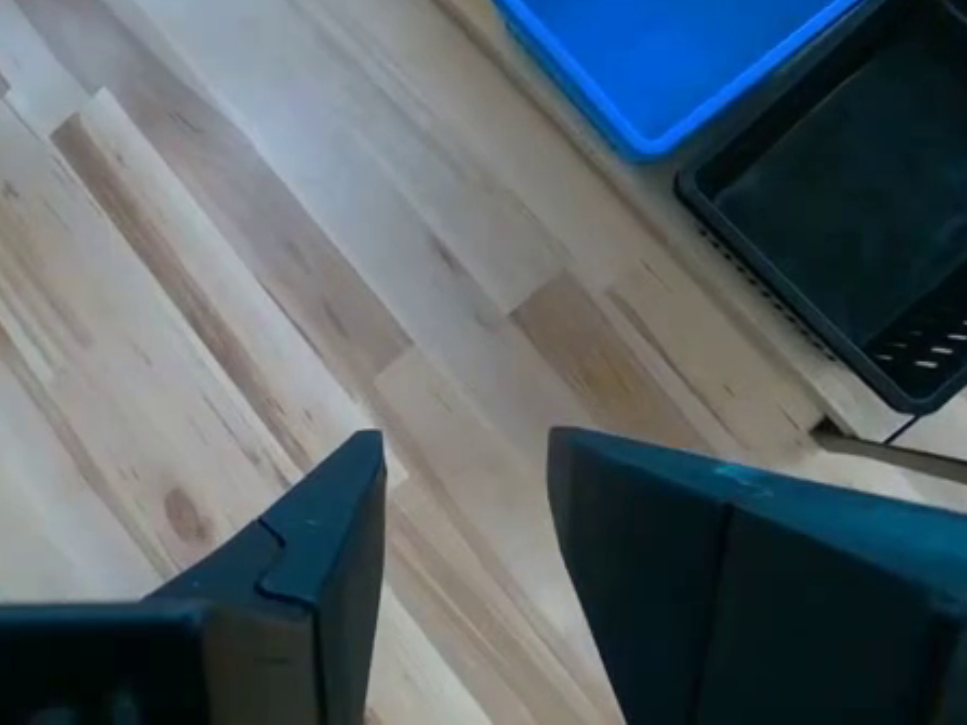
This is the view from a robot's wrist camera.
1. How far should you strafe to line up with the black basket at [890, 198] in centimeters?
19.6 to the right
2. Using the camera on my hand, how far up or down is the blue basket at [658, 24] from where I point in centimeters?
7.8 up
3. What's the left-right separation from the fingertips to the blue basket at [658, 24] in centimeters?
10.8 to the right
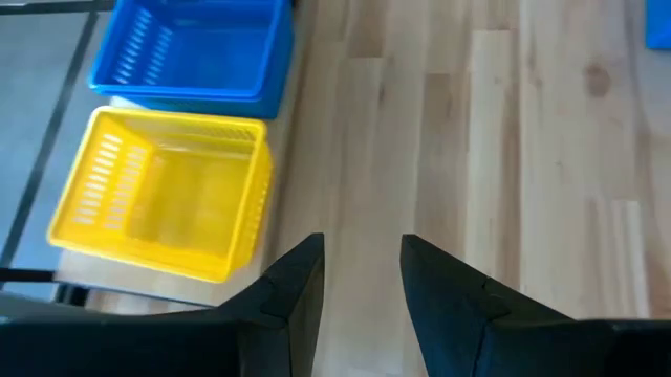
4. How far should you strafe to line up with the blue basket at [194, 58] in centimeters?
15.8 to the left
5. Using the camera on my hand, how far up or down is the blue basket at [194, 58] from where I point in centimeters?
6.6 up
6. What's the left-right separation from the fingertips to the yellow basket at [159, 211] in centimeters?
17.5 to the left
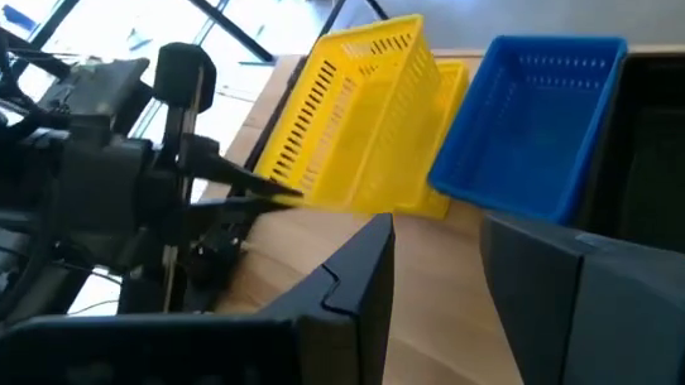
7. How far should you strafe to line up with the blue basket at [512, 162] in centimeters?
9.4 to the right
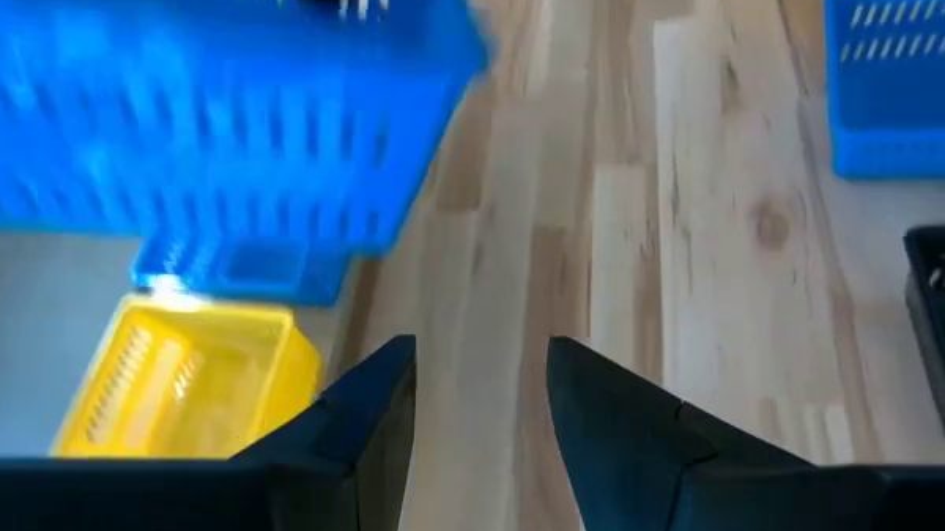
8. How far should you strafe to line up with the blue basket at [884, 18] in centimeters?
25.8 to the right
